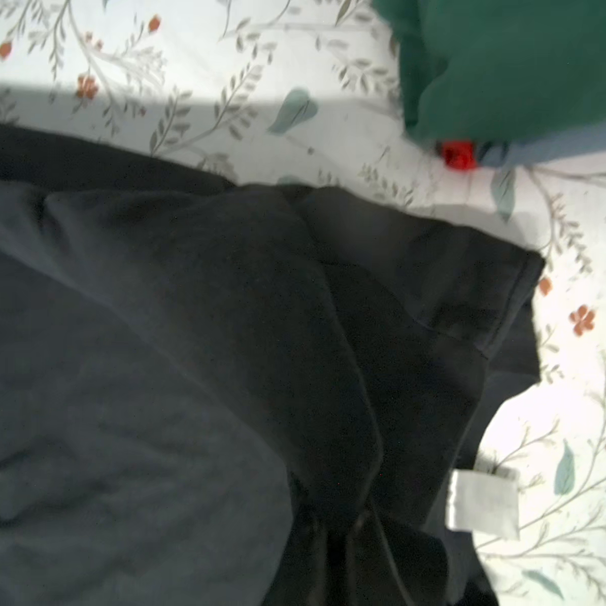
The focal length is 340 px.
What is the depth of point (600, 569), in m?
0.22
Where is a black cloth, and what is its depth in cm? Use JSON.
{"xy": [174, 415], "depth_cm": 19.6}
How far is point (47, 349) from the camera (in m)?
0.19
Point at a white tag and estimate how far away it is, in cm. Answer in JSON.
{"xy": [482, 496], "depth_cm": 21.7}
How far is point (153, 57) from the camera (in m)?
0.19
